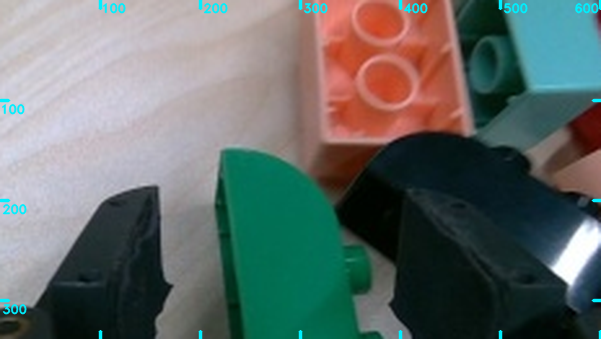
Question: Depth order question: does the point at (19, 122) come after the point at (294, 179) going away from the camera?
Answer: Yep.

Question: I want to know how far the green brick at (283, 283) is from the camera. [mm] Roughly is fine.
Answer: Roughly 101mm.

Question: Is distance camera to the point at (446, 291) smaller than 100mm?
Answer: Yep.

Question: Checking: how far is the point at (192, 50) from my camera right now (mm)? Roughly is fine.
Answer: Roughly 146mm.

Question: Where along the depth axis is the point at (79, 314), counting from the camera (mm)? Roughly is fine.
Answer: Roughly 68mm.

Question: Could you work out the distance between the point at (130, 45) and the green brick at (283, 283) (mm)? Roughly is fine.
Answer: Roughly 80mm.

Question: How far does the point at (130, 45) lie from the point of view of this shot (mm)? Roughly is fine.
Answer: Roughly 144mm.

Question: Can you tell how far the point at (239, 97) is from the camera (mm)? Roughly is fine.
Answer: Roughly 143mm.

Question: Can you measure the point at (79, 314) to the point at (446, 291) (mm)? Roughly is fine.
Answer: Roughly 50mm.

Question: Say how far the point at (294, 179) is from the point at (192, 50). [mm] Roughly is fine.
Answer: Roughly 56mm.

